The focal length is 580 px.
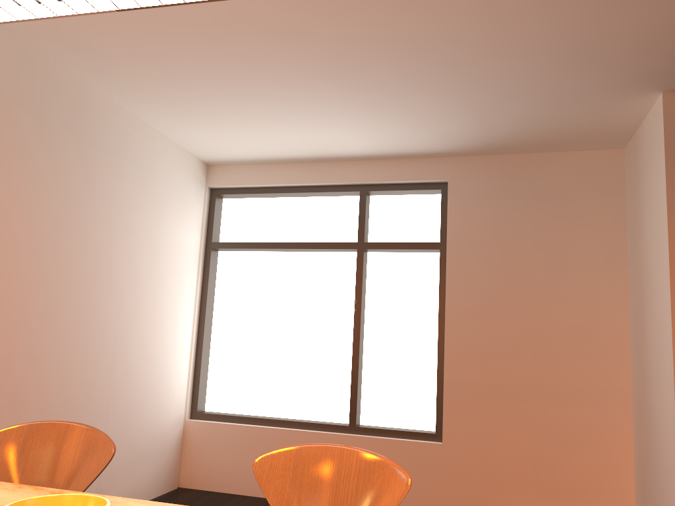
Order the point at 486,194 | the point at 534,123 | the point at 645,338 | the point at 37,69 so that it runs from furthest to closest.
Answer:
1. the point at 486,194
2. the point at 534,123
3. the point at 645,338
4. the point at 37,69

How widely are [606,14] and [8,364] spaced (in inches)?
146

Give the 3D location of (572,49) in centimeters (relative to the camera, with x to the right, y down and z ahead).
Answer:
(130, -113, 324)

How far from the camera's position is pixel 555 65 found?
3.42 metres

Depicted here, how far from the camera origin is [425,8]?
9.58 feet

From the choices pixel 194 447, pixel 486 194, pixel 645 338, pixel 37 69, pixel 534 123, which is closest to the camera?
pixel 37 69

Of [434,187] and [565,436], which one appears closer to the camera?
[565,436]

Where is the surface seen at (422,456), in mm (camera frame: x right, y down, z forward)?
(686, 1647, 4734)

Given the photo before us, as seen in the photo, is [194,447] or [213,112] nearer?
[213,112]

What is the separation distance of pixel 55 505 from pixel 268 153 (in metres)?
4.59

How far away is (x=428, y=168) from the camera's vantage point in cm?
513

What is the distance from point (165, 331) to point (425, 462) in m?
2.41

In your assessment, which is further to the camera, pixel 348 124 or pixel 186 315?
pixel 186 315

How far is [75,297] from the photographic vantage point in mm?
3880

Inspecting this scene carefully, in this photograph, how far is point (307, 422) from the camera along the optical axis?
5.10 meters

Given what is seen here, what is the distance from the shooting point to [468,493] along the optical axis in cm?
459

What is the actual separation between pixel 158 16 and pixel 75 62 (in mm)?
920

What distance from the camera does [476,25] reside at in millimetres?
3049

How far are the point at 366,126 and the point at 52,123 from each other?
218 cm

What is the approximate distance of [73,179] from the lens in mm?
3852

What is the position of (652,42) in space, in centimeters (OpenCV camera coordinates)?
(168, -113, 312)

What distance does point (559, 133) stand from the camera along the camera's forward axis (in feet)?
14.6

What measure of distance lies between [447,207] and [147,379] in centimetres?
287
